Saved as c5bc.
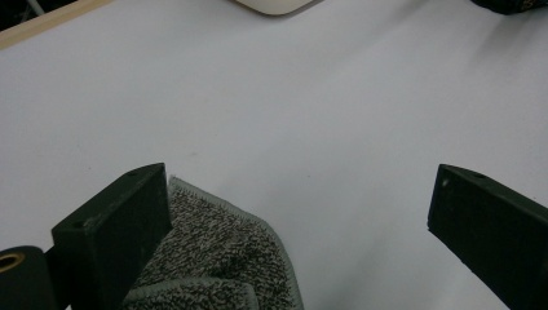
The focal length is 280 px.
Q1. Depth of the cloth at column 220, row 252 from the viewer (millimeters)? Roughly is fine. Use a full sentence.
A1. The depth at the cloth at column 220, row 252 is 148 mm.

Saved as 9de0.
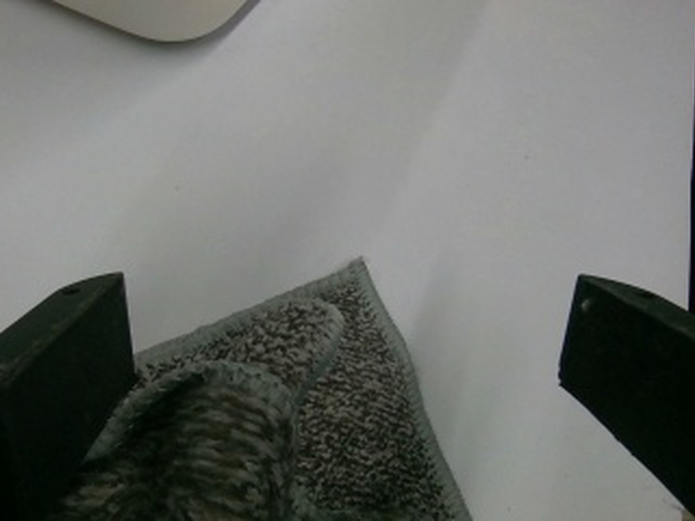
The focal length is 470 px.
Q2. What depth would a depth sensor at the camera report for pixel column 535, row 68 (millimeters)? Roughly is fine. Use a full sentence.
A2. Relative to the camera, pixel column 535, row 68 sits at a depth of 221 mm.

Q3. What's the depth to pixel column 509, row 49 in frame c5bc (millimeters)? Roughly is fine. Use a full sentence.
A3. The camera sees pixel column 509, row 49 in frame c5bc at a depth of 255 mm.

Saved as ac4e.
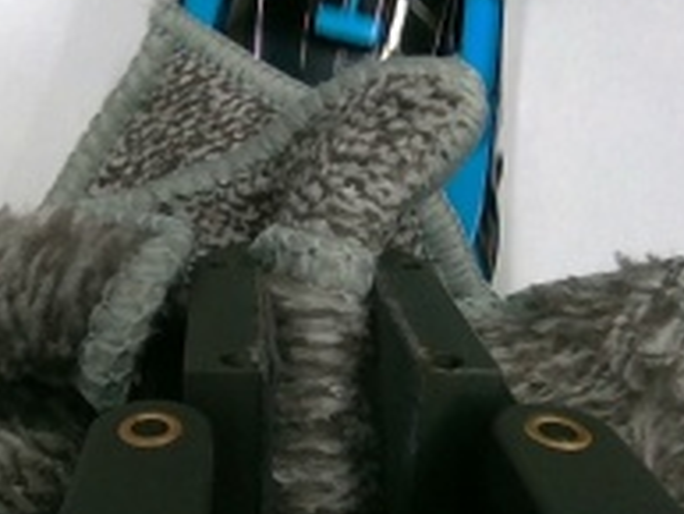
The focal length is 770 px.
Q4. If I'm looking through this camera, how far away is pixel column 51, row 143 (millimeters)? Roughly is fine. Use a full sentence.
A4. The distance between the camera and pixel column 51, row 143 comes out to 153 mm.

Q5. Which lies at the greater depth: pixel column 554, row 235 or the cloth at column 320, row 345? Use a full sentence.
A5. Between pixel column 554, row 235 and the cloth at column 320, row 345, the more distant from the lens is pixel column 554, row 235.

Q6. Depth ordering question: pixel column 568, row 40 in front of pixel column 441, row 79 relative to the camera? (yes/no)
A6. No

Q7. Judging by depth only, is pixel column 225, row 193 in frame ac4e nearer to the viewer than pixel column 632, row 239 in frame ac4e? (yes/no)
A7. Yes

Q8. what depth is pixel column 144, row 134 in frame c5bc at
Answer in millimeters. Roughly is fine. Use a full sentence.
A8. The image puts pixel column 144, row 134 in frame c5bc at a depth of 213 mm.

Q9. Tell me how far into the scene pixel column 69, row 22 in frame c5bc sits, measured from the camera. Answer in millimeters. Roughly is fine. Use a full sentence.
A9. Pixel column 69, row 22 in frame c5bc has a depth from the camera of 317 mm.

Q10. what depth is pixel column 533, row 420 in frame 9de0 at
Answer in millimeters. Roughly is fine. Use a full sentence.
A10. The distance between the lens and pixel column 533, row 420 in frame 9de0 is 150 mm.

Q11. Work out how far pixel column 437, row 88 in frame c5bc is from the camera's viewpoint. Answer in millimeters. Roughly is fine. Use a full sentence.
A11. Pixel column 437, row 88 in frame c5bc has a depth from the camera of 229 mm.

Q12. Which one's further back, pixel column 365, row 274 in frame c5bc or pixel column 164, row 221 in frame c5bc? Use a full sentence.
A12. For pixel column 365, row 274 in frame c5bc versus pixel column 164, row 221 in frame c5bc, the deeper object is pixel column 365, row 274 in frame c5bc.

